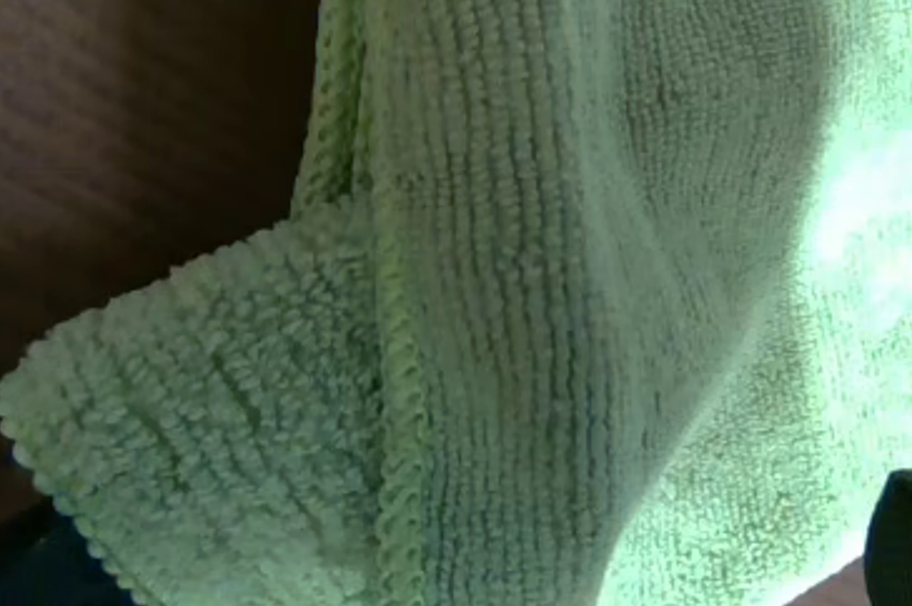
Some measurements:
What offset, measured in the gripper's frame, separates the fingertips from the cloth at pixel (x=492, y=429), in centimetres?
left by 0.1 cm, up by 1.2 cm and forward by 0.0 cm

